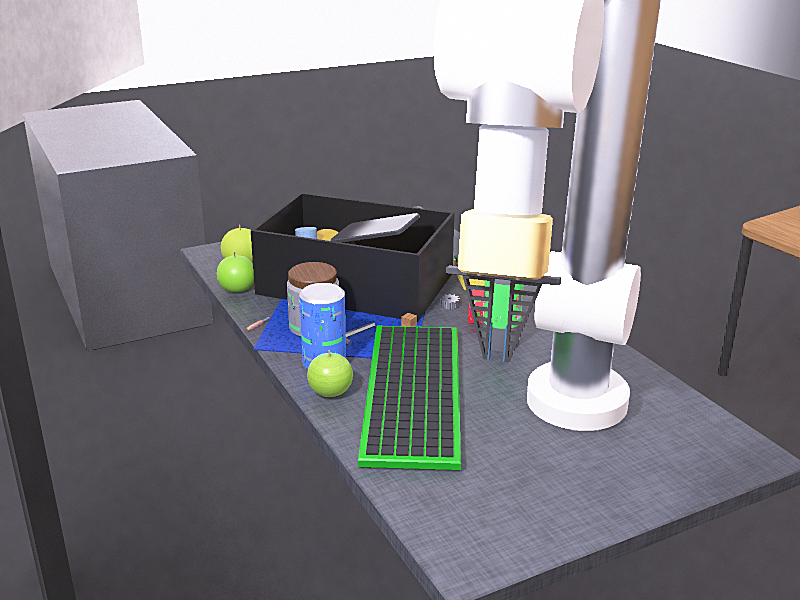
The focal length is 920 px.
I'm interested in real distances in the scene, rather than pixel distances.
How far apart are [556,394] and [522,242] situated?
52.5 cm

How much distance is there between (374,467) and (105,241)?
67.78 inches

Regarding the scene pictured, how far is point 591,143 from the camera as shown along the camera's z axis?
3.648ft

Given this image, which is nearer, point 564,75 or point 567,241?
point 564,75

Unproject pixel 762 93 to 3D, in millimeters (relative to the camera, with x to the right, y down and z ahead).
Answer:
(2217, -1263, 5614)

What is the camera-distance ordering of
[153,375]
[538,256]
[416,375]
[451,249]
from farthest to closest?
1. [153,375]
2. [451,249]
3. [416,375]
4. [538,256]

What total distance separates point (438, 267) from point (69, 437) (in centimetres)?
126.0

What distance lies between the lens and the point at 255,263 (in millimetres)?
1576

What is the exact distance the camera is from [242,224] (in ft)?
12.00

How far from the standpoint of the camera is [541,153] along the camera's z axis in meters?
0.78

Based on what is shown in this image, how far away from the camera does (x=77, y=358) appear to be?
2709 millimetres

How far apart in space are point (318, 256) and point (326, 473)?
0.85m

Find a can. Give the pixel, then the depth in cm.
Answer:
[322, 321], 132.4 cm

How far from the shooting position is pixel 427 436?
3.921ft

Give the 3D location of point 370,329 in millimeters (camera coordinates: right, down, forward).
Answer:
(-48, 48, 1491)

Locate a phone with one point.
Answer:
(376,228)

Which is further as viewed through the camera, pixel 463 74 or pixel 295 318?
pixel 295 318

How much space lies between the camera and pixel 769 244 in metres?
2.38

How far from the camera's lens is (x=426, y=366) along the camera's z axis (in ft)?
4.44
